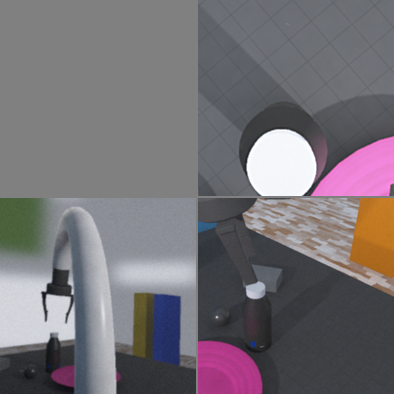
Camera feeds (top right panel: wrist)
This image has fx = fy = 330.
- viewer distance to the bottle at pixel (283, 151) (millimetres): 145
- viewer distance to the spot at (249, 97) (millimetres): 273
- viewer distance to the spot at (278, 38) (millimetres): 273
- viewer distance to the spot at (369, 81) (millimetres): 276
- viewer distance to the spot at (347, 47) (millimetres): 275
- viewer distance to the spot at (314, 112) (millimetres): 275
